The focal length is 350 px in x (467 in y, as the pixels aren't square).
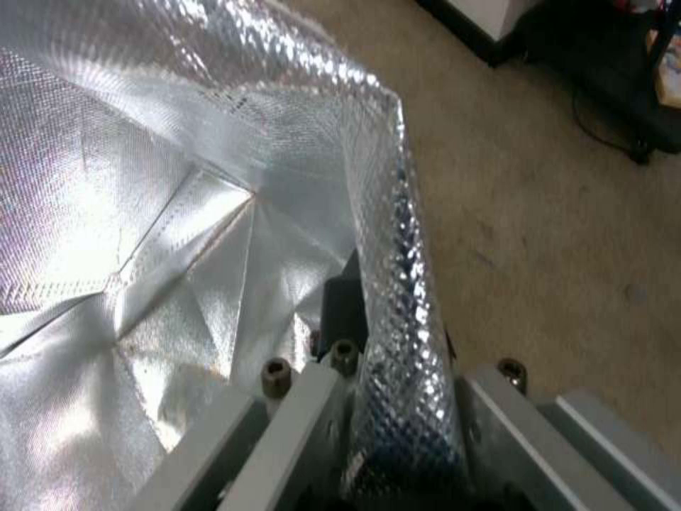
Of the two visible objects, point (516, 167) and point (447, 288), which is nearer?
point (447, 288)

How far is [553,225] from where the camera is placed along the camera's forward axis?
0.69 m

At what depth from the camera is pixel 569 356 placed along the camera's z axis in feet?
1.91

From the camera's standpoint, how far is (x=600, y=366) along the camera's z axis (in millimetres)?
576

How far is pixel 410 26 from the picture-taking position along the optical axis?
95.7 cm

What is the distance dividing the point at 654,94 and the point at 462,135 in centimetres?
40.6

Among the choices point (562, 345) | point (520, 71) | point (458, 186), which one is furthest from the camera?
point (520, 71)

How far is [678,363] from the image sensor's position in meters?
0.58

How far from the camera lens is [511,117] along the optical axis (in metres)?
0.82

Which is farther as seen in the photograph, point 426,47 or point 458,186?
point 426,47

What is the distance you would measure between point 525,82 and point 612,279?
1.401 ft

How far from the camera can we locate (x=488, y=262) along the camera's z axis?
2.156 ft

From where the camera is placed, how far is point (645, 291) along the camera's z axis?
2.082 ft

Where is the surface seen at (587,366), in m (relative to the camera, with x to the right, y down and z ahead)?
(0.418, 0.140, 0.576)

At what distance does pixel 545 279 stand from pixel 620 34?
1.815 feet

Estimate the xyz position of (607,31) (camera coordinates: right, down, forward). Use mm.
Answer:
(649, -409, 826)

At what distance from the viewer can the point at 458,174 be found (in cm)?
74.7

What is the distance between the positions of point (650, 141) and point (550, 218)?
0.26 meters

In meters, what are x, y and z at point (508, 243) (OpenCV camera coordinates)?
(0.332, -0.018, 0.674)

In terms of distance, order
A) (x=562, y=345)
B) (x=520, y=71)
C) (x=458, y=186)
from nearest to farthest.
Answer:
(x=562, y=345) < (x=458, y=186) < (x=520, y=71)

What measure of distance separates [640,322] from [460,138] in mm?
431

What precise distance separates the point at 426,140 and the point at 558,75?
1.319 ft

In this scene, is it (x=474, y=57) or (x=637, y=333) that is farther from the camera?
(x=474, y=57)
